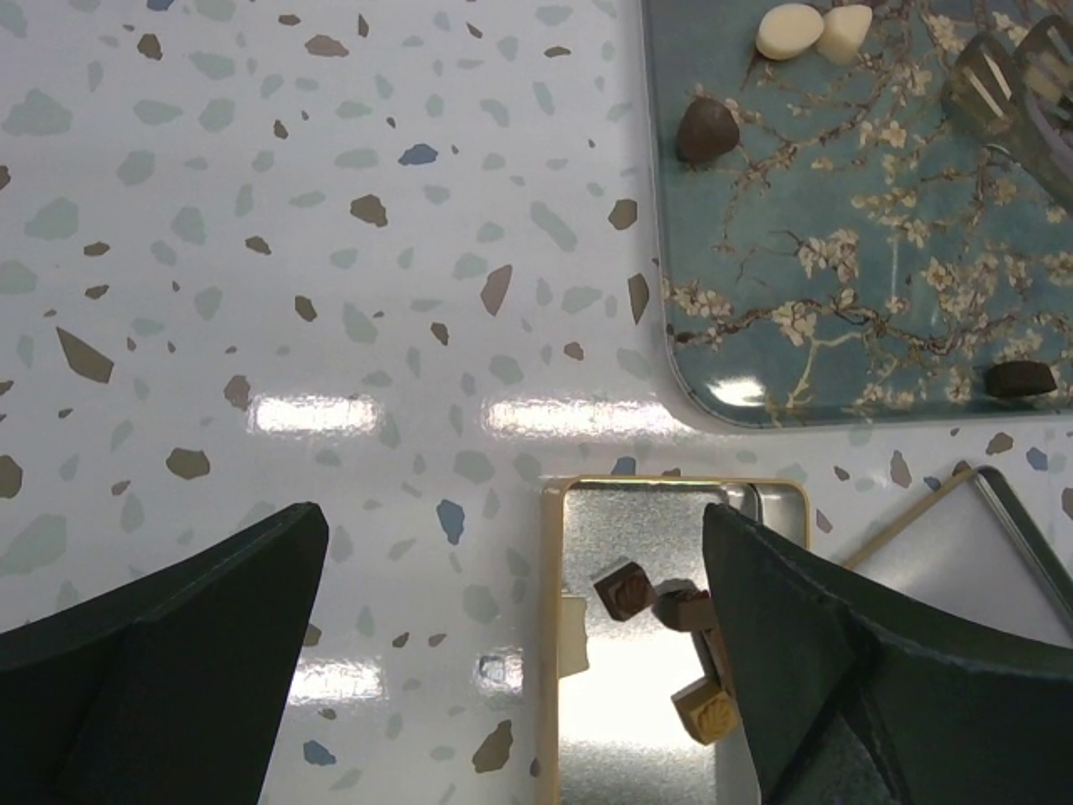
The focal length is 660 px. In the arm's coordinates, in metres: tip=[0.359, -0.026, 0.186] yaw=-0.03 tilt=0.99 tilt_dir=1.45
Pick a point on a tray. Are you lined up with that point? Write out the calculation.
Tray: at (859, 259)
Where the gripper would land, going straight down: (477, 508)
Error right in the image ≈ 0.205 m
Error up in the image ≈ 0.136 m
Image right, in the arm's axes = (cos(yaw), sin(yaw)) = (cos(-0.03), sin(-0.03)) = (1.000, -0.030)
Image up, in the arm's axes = (-sin(yaw), cos(yaw)) = (0.030, 1.000)
Move = error right * image right + error up * image up = 0.205 * (1.000, -0.030) + 0.136 * (0.030, 1.000) = (0.209, 0.130) m
Goal = tip + move = (0.359, -0.026) + (0.209, 0.130) = (0.568, 0.104) m
Length of the move = sqrt(0.209^2 + 0.130^2) = 0.246 m
Lined up (within 0.02 m)? 0.246 >= 0.02, so no
